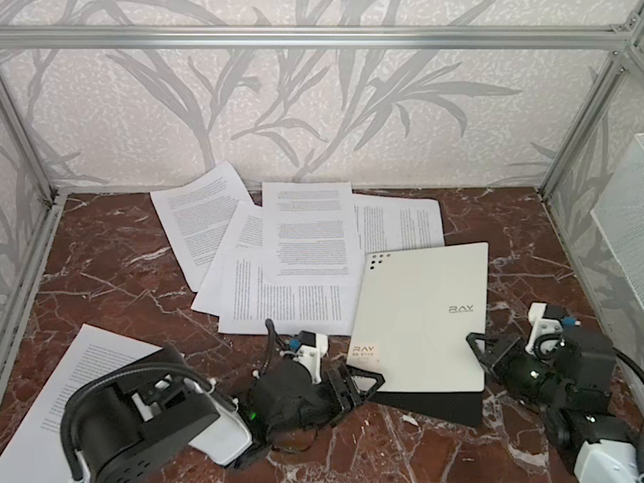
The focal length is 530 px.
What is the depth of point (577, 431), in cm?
60.2
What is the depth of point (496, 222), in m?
1.181
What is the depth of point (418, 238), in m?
1.153
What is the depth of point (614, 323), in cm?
106.3
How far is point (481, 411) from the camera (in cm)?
90.7
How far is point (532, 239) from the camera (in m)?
1.156
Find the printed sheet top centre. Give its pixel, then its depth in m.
(307, 229), 1.163 m
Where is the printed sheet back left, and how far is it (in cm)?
(197, 206), 121.5 cm
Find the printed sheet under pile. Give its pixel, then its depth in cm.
(240, 230), 115.9 cm
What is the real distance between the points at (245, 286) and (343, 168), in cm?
38.5
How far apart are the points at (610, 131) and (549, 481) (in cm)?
69.2
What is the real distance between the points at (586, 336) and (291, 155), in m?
0.721
